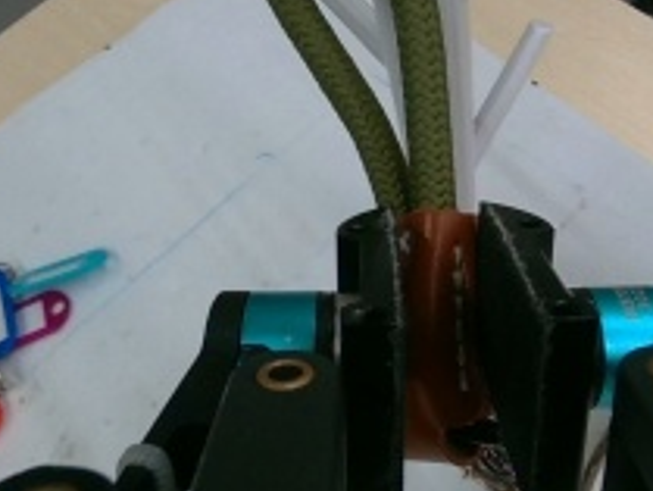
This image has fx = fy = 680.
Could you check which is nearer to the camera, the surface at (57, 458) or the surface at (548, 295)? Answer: That would be the surface at (548, 295).
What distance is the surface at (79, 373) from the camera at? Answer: Estimated at 30.3 cm.
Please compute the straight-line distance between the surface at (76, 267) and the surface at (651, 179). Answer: Best guess: 25.7 cm.
